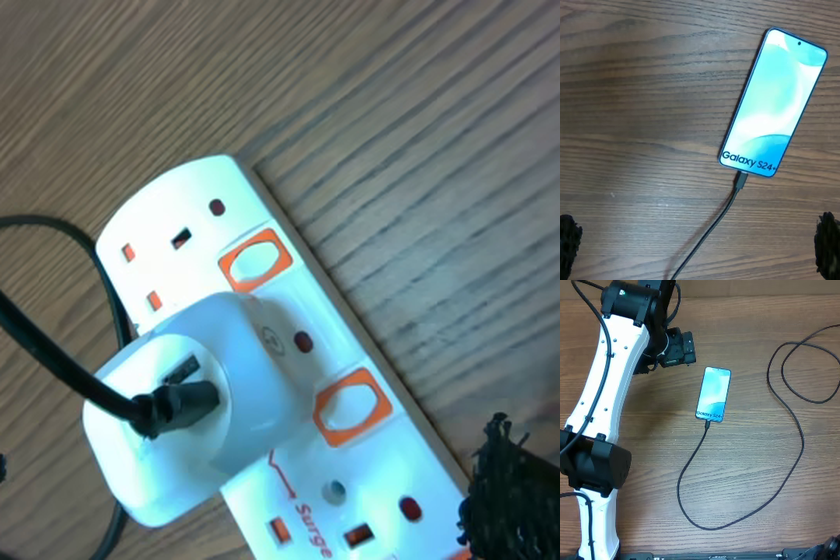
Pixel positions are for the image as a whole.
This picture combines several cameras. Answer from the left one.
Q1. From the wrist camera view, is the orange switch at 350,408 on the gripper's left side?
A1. No

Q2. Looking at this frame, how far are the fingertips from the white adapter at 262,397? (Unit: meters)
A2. 0.035 m

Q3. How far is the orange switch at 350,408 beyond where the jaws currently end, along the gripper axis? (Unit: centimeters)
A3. 4.9 cm

